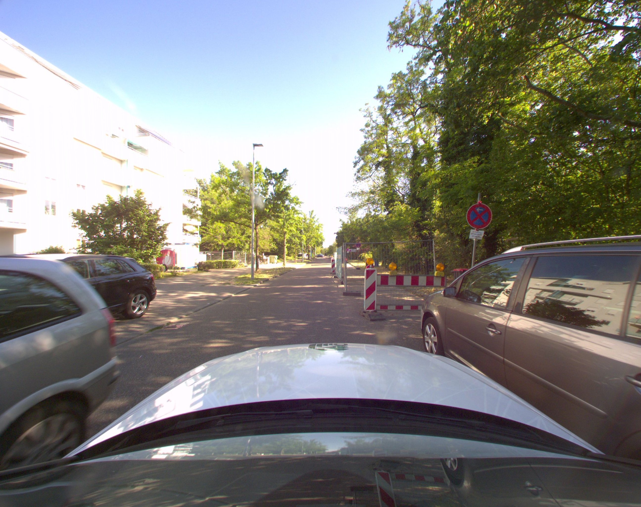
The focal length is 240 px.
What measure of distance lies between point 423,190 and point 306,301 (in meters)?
5.06

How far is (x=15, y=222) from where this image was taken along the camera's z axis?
16.5 meters

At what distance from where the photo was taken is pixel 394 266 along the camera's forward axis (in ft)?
61.3

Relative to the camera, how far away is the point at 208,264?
22.1m

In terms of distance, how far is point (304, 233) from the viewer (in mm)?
45104

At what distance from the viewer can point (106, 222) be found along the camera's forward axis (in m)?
12.8

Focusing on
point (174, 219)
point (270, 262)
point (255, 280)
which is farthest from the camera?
point (270, 262)

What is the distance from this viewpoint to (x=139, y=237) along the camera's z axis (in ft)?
47.3

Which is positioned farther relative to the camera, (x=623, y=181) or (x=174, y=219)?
(x=174, y=219)

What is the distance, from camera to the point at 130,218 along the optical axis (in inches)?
544

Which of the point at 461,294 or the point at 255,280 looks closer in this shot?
the point at 461,294

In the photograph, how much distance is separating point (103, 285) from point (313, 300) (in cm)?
624

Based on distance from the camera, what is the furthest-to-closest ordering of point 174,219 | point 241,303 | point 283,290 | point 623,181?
1. point 174,219
2. point 283,290
3. point 241,303
4. point 623,181

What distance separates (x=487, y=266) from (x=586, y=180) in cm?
577

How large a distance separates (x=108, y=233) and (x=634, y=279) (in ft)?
64.0

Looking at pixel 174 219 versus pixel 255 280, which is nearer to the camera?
pixel 255 280

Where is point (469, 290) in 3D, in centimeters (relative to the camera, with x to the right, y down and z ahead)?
(175, 46, 289)

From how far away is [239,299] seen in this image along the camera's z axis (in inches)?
353

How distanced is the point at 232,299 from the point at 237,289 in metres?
2.45

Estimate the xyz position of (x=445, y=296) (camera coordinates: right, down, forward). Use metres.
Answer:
(1.61, 0.58, 3.20)

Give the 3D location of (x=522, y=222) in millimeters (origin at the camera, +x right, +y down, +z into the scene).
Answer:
(4976, -731, 6054)

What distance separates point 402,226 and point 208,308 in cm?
1082

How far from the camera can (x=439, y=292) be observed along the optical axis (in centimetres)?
292
